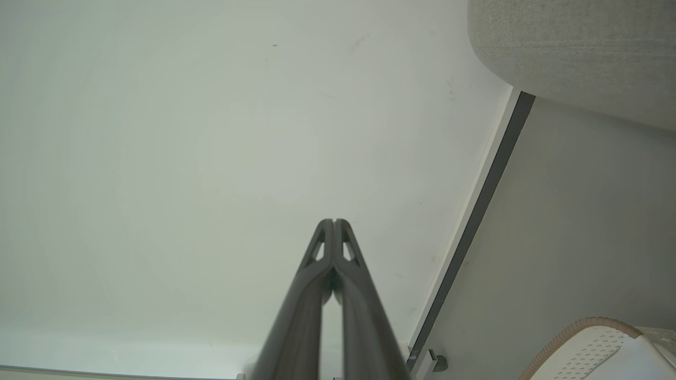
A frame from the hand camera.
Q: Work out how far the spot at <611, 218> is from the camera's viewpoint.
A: It's about 41.6 centimeters away.
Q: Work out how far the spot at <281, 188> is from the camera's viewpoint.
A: It's about 66.3 centimeters away.
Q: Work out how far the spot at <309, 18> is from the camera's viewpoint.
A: It's about 48.0 centimeters away.
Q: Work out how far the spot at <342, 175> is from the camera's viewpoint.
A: It's about 65.3 centimeters away.
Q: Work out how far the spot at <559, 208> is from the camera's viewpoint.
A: It's about 51.5 centimeters away.
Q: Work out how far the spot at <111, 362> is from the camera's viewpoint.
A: It's about 101.3 centimeters away.
